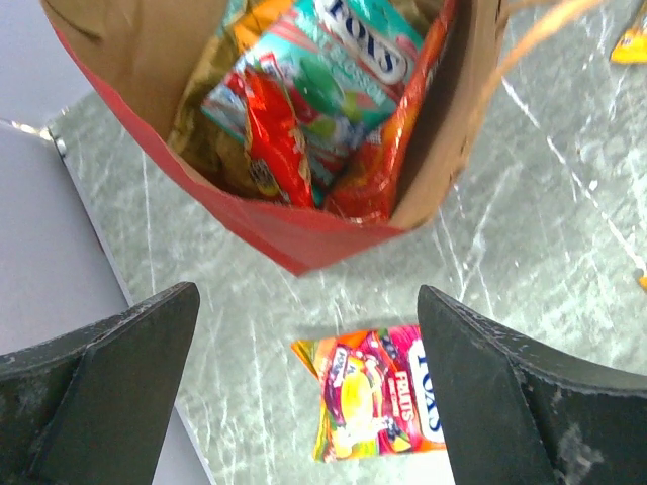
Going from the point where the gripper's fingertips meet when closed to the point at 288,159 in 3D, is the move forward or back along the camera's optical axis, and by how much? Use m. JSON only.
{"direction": "forward", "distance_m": 0.119}

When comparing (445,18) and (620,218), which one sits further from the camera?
(620,218)

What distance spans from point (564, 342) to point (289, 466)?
0.315 m

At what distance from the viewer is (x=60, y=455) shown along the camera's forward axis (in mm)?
74

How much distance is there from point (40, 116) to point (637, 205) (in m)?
0.732

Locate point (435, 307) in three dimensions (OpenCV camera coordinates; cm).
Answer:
(3.6, 2.0, 12.7)

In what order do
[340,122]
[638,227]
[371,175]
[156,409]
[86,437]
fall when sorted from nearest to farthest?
[86,437] < [156,409] < [371,175] < [340,122] < [638,227]

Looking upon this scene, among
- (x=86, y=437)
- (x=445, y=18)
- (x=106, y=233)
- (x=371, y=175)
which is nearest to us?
(x=86, y=437)

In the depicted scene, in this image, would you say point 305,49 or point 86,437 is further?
point 305,49

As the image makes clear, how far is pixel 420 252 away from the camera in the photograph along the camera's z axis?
16.53 inches

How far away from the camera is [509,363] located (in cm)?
7.7

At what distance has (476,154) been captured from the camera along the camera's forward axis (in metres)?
0.414

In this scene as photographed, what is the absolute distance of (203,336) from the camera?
0.473 meters

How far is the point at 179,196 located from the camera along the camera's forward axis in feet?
1.626

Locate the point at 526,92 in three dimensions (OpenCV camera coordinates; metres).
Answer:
(0.211, -0.158, 0.406)

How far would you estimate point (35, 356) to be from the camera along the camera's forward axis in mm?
77

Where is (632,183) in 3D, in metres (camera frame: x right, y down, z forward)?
(0.298, -0.060, 0.377)

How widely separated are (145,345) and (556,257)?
39.7cm

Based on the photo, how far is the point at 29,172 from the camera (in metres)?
0.514

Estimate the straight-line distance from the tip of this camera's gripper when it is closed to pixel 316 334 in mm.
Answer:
301

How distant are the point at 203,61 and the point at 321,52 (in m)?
0.118

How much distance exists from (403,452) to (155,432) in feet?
1.087

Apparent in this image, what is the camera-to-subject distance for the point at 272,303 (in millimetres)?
455

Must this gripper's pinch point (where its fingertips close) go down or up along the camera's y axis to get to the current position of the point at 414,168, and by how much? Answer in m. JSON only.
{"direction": "up", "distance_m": 0.075}

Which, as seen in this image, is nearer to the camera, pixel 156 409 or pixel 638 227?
pixel 156 409

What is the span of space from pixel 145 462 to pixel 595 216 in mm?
427

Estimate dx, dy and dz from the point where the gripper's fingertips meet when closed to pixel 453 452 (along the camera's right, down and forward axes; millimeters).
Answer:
(33, 36, -46)
